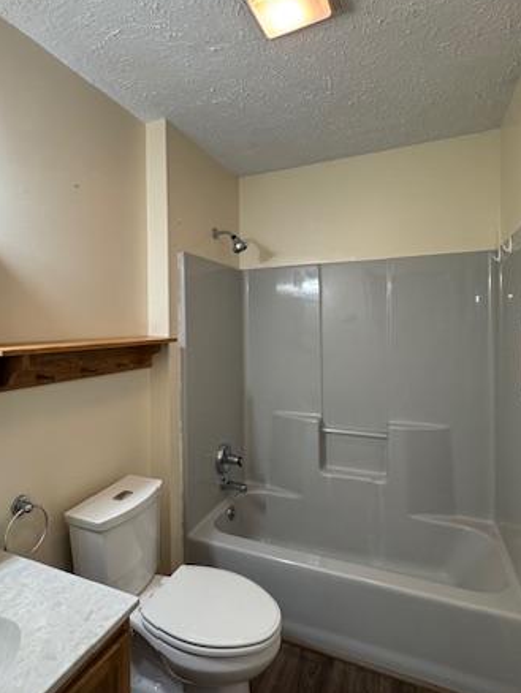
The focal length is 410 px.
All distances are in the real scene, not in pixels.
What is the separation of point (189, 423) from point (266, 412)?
75 centimetres

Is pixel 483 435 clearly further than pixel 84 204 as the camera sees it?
Yes

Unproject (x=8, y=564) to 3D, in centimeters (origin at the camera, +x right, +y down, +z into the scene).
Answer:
(-74, 63, 114)

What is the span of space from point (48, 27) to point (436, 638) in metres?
2.63

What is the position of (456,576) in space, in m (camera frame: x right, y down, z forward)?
(0.98, 1.16, 2.21)

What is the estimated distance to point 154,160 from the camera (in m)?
1.87

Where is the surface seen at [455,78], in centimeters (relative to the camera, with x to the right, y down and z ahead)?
(77, -108, 167)

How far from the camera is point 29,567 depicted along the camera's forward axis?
1128 mm

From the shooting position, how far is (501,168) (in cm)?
215

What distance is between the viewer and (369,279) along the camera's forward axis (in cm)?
244

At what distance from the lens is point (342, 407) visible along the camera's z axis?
2509 mm

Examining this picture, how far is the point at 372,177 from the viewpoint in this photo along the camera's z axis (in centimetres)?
239

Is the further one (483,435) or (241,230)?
(241,230)

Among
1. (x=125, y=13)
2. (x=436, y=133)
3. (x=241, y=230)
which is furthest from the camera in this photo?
(x=241, y=230)

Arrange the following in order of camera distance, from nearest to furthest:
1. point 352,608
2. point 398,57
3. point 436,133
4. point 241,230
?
point 398,57 → point 352,608 → point 436,133 → point 241,230

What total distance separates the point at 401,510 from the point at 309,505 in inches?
20.1

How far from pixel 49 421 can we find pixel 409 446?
187 cm

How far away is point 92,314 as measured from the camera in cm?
158

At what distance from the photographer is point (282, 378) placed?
2631mm

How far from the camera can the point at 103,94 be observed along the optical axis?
160 cm

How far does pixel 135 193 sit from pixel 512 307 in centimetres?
178

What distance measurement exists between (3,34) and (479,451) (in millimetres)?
2723

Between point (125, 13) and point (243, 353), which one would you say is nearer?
point (125, 13)
